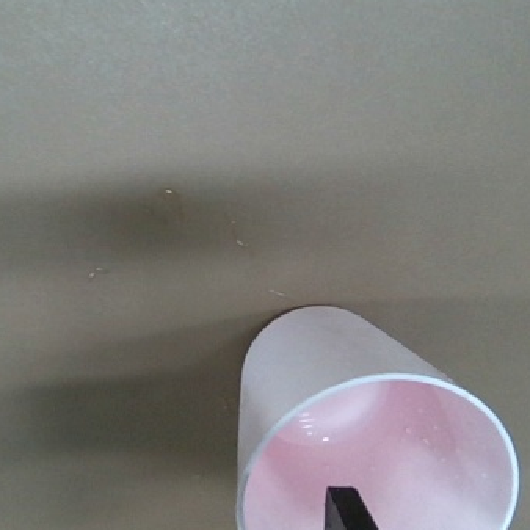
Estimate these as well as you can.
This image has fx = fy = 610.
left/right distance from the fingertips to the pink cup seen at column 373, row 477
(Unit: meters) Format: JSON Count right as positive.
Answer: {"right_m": 0.074}
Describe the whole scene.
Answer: A pale cup with a pink inside is at the lower right, its open end facing the camera. The plain grayish-brown surface around it has soft shadows and a few tiny light specks. A dark gripper tip pokes in at the bottom edge.
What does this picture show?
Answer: A cup with a pink interior sits on a plain grayish-brown surface, with a dark gripper tip visible at the bottom edge.
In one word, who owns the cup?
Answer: Unknown
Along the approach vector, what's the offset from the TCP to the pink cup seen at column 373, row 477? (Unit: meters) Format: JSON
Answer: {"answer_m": 0.046}
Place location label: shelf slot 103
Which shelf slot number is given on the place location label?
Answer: Shelf slot 103
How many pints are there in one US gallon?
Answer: There are 8 pints in one US gallon.
